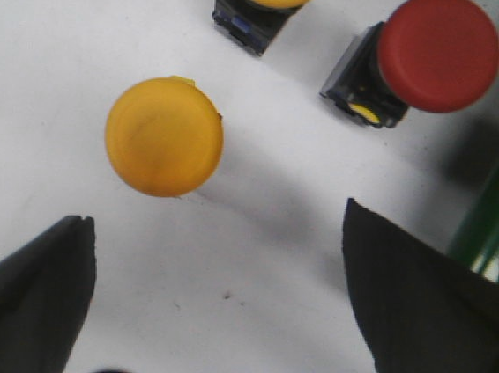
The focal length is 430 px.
Q: How wide must the gripper open to fit around the yellow button near (163, 137)? In cm, please.
A: 3.8 cm
Q: From this vantage point, how far off is the yellow button near (163, 137)? In cm, please.
A: 13.9 cm
Q: At what distance from the camera does the red button near (438, 50) appear? In cm, please.
A: 14.0 cm
